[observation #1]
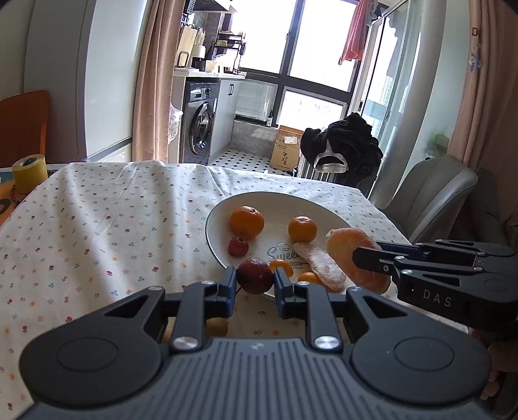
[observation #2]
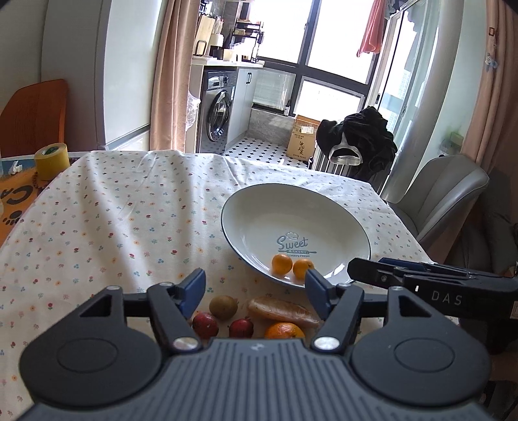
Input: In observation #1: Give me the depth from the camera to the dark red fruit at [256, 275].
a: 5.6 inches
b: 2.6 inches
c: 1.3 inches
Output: a
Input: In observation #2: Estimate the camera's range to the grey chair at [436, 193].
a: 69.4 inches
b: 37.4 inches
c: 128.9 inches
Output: b
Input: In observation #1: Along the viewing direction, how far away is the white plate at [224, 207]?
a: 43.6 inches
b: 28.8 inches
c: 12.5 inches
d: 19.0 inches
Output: c
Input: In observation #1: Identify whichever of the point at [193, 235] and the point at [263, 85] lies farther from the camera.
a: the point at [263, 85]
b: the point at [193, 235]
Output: a
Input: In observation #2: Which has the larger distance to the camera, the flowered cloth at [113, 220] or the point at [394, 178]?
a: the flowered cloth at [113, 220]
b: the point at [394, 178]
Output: b
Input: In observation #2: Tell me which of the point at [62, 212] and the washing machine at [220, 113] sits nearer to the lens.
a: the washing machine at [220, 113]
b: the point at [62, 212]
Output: b
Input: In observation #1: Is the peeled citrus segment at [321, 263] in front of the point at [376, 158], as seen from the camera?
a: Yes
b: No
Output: a
